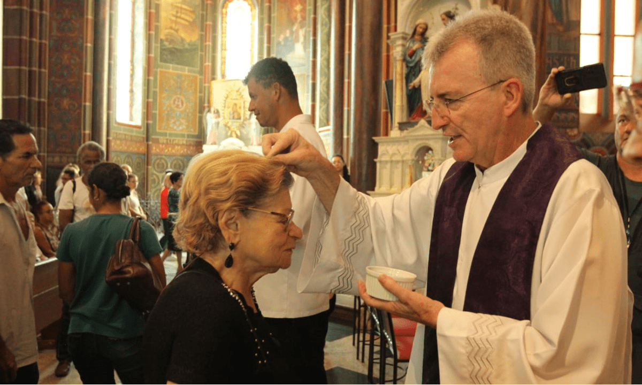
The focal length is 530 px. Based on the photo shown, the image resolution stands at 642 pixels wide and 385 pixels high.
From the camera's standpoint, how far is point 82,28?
11.8 m

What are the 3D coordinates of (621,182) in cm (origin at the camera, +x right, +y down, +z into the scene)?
(137, -5, 241)

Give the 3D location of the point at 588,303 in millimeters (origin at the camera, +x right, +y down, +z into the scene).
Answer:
(666, 276, 1314)

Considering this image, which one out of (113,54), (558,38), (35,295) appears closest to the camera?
(35,295)

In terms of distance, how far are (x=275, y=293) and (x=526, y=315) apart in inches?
45.3

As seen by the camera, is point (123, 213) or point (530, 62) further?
point (123, 213)

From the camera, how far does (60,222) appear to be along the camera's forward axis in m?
4.92

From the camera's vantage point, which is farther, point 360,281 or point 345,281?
point 345,281

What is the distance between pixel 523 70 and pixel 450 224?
0.55 meters

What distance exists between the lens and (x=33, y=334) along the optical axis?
248 centimetres

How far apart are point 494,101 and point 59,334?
154 inches

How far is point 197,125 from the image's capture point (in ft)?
57.3

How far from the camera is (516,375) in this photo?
1338 mm

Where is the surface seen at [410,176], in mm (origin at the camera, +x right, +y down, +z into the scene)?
(1345, -246, 7980)

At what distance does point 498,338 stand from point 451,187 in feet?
2.08

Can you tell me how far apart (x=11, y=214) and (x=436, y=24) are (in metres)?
6.91

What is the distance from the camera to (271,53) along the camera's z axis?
1758cm

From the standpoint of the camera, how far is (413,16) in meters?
8.20

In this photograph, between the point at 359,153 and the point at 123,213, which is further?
the point at 359,153

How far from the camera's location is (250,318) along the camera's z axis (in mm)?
1490

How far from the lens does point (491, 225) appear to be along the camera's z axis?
1638 mm

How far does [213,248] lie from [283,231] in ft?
0.75

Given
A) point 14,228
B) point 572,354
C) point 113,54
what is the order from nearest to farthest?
point 572,354 < point 14,228 < point 113,54
